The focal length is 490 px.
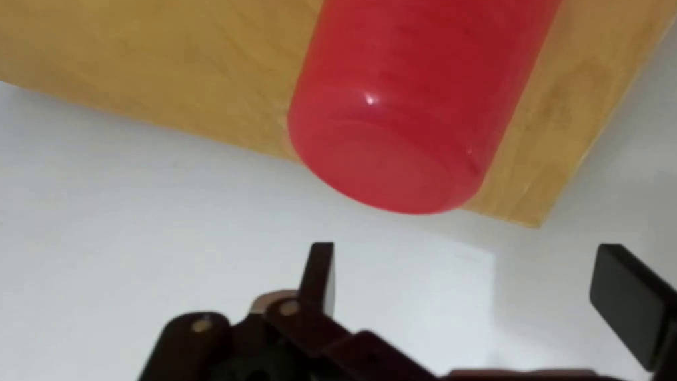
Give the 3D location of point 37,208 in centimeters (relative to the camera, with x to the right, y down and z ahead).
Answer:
(-25.9, 1.6, 44.1)

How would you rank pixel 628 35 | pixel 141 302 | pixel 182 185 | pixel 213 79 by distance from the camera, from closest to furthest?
pixel 628 35
pixel 213 79
pixel 141 302
pixel 182 185

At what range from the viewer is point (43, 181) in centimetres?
45.1

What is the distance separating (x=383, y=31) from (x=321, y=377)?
0.08 m

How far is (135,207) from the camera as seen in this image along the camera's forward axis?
0.43 meters

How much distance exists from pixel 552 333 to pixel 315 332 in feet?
0.94

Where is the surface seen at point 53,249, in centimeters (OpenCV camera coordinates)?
(-23.6, 4.9, 42.2)

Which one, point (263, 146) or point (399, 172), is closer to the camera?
point (399, 172)

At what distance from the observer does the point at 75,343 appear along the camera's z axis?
1.266 ft

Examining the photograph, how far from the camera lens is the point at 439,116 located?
0.12 meters

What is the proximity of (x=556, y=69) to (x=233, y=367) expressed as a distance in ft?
0.51

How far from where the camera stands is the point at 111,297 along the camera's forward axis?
39.8 centimetres

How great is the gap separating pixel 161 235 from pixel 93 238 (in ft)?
0.19

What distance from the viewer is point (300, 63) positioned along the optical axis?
24.8cm

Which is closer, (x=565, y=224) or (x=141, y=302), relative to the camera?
(x=565, y=224)

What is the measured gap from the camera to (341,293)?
1.214ft

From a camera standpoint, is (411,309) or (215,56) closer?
(215,56)

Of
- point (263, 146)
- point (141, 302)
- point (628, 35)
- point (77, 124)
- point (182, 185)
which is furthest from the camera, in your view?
point (77, 124)

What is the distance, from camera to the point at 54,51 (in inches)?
13.38

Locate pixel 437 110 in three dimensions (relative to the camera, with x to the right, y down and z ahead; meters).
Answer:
(0.024, -0.019, 0.118)

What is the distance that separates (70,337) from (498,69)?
388mm

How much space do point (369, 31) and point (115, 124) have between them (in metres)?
0.40

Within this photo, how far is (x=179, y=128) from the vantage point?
373mm
